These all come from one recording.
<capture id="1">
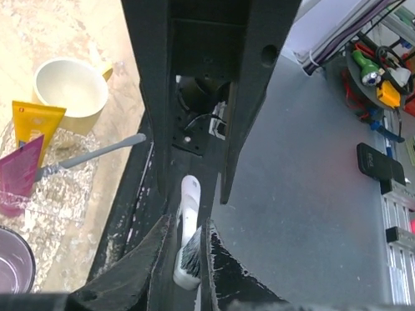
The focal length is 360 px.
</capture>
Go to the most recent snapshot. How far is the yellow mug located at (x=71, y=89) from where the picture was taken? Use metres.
About 0.463 m.

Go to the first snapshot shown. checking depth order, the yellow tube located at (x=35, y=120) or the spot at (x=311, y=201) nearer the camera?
The yellow tube located at (x=35, y=120).

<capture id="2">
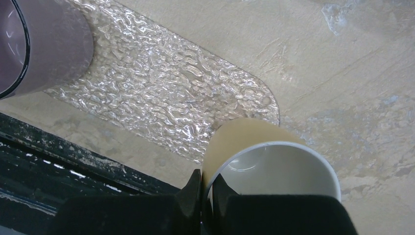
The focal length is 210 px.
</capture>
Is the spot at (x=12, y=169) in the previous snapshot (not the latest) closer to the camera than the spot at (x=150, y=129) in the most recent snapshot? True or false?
False.

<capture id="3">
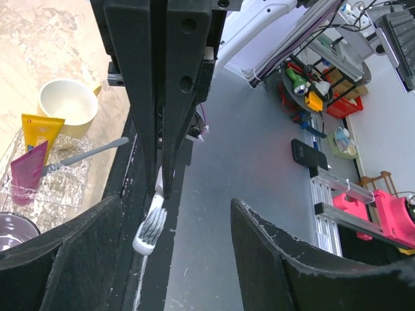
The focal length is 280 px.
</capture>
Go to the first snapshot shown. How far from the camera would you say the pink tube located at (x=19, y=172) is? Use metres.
About 0.327 m.

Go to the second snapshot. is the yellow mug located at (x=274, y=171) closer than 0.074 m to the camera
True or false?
False.

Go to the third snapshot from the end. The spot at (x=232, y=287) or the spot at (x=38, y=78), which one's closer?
The spot at (x=232, y=287).

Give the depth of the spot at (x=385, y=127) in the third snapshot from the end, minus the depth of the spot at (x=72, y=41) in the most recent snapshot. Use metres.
0.310 m.

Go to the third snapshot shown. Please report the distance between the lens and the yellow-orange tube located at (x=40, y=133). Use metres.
About 0.328 m.

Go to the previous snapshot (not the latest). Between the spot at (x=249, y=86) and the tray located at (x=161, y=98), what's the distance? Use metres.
About 0.095 m.

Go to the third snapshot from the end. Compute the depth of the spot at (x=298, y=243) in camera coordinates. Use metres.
About 0.602 m.

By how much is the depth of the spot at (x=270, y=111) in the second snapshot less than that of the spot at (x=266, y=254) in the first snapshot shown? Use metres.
0.328 m.

